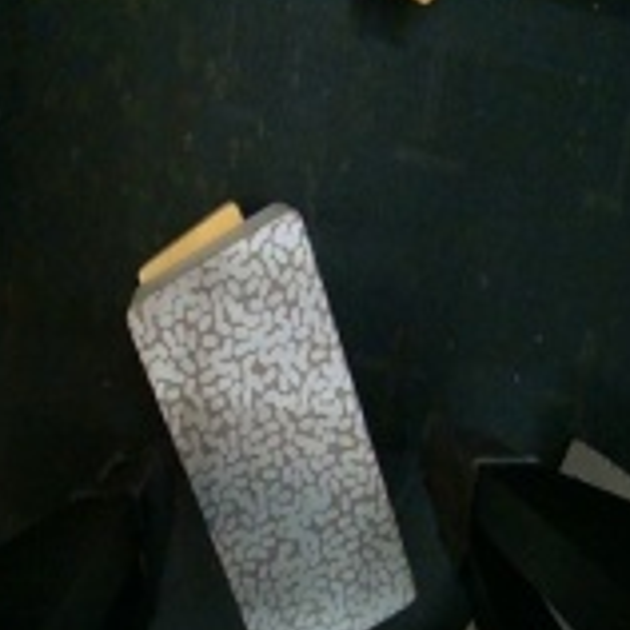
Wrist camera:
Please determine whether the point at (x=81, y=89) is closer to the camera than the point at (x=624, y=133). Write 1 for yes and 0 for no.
1

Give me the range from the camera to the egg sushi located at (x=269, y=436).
0.129m.

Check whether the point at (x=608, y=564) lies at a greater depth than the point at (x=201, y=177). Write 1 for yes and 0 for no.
0

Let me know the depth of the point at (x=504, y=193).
0.171m.

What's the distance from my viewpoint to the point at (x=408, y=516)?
0.174m.

